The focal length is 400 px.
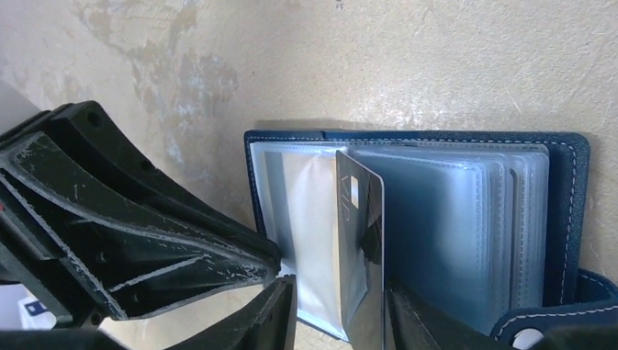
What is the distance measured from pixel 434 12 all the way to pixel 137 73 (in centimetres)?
23.9

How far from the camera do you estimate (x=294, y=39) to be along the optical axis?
192 mm

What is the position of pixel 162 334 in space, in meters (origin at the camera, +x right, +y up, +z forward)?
(-0.130, -0.143, 0.359)

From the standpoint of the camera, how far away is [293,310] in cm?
13.4

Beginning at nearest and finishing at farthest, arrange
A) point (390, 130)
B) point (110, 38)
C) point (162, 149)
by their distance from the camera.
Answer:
point (390, 130) → point (162, 149) → point (110, 38)

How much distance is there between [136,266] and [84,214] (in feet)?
0.13

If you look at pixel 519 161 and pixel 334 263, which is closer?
pixel 519 161

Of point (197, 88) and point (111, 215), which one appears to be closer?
point (111, 215)

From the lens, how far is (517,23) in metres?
0.12

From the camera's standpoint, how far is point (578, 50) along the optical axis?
0.11m

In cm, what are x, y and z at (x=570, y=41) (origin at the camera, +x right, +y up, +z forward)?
(7.8, 4.0, 11.3)

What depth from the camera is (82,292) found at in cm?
20.3

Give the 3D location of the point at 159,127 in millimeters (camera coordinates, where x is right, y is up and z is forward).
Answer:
(-107, 34, 297)

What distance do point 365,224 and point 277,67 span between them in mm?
100

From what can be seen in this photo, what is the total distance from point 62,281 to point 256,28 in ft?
0.51

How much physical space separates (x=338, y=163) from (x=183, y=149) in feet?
0.49

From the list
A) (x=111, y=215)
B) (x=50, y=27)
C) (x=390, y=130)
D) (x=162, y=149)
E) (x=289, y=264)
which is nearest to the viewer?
(x=390, y=130)

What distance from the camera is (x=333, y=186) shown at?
0.18 m

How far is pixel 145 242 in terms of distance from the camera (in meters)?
0.20

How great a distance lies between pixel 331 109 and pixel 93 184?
0.363 feet

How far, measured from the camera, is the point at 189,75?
260 mm

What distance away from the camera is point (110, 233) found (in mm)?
197

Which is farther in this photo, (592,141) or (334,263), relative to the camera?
(334,263)
